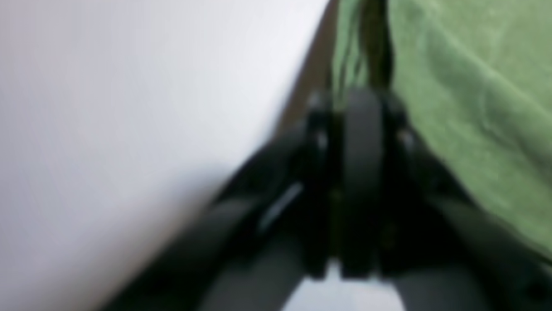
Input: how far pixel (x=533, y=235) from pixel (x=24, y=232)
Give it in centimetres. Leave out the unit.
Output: 17.2
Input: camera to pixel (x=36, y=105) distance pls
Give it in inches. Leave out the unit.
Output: 5.2
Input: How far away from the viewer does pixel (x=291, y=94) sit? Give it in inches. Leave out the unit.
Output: 6.0
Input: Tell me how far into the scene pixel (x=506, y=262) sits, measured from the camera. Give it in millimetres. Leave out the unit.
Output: 64
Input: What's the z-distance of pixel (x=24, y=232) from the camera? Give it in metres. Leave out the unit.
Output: 0.126
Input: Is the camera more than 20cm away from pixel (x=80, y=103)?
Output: no
